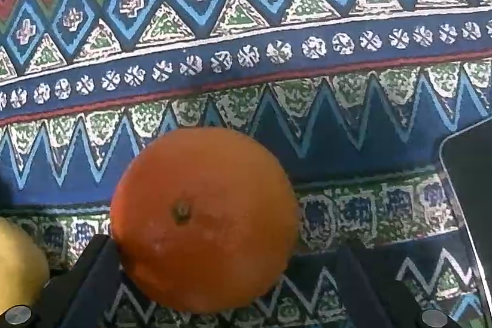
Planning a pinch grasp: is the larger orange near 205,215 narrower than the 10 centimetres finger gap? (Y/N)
Y
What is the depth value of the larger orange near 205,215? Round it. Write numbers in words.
ten centimetres
